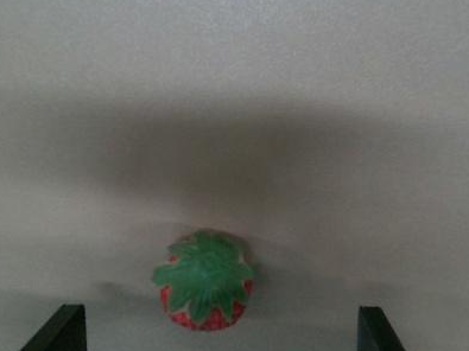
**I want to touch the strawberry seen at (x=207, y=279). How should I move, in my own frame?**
0.004 m left; 0.022 m up; 0.020 m back

